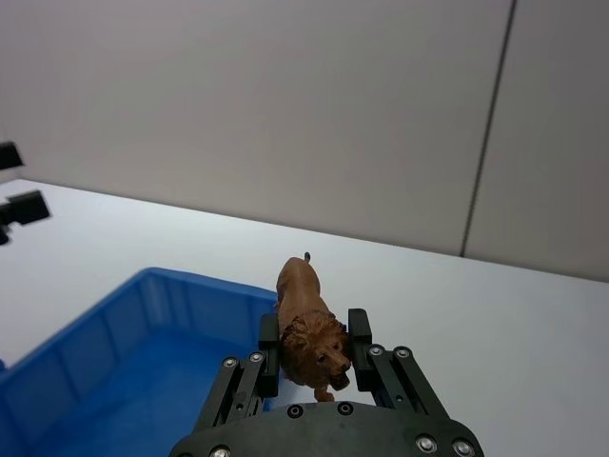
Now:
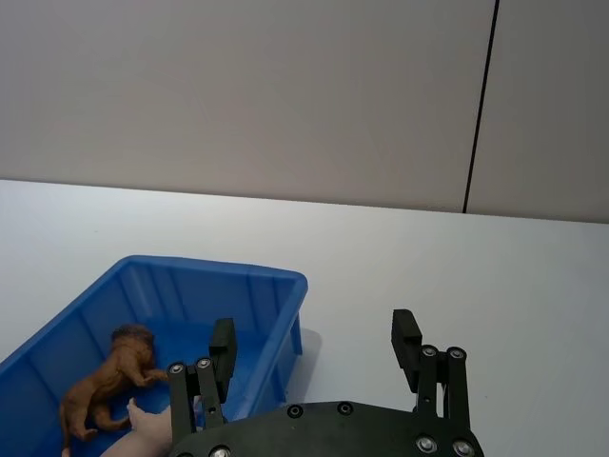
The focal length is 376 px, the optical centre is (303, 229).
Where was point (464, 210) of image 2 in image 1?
[462, 254]
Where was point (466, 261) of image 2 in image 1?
[455, 302]
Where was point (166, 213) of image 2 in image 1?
[184, 231]
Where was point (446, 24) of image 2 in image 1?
[452, 86]
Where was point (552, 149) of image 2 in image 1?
[544, 205]
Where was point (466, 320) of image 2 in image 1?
[447, 357]
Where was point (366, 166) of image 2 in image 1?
[372, 204]
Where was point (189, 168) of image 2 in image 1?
[210, 191]
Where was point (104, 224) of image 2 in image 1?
[128, 235]
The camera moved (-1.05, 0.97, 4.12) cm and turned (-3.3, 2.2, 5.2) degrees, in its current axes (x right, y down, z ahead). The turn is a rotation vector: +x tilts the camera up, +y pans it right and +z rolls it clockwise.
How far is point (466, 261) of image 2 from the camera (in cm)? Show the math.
Same point in image 1: (455, 302)
Lens distortion: small
Without the rotation = (455, 302) rotated by (3.3, -2.2, -5.2) degrees = (442, 266)
Shift in x = 442 - 466 = -24 px
Pixels from centre = 442 - 303 = 139 px
Depth = (focal length * move right - pixels from centre * move ahead) / shift = (376 * (-1.05) - 139 * 4.12) / (-24) = (-394.8 - 572.68) / (-24) = -967.48 / (-24) = 40.3 cm
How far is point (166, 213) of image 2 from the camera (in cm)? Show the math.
Same point in image 1: (184, 231)
Lens distortion: small
Without the rotation = (184, 231) rotated by (3.3, -2.2, -5.2) degrees = (168, 221)
Shift in y = 221 - 213 = 8 px, too small to triangulate
Estimated depth ≈ 55.4 cm
